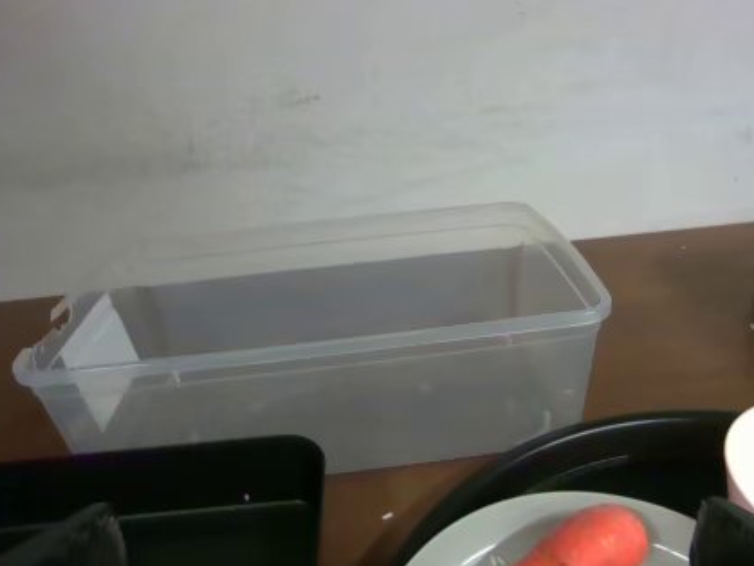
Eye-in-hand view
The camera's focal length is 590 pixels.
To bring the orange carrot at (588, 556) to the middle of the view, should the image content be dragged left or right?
Left.
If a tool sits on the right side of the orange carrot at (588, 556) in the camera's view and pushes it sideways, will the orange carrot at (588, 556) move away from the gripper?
No.
